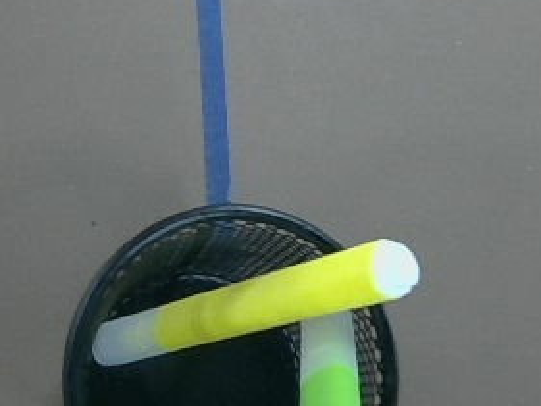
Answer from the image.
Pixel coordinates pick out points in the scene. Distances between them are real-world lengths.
The direct distance between the point at (309,241) and the point at (89,189) works out to 4.3 inches.
The distance separating the point at (389,208) and the point at (476,272) is roughly 1.7 inches.
The image puts the point at (12,343) at a depth of 12.8 inches.
The point at (12,343) and the point at (93,41) are 4.8 inches apart.
The point at (89,189) lies at roughly 13.4 inches from the camera.
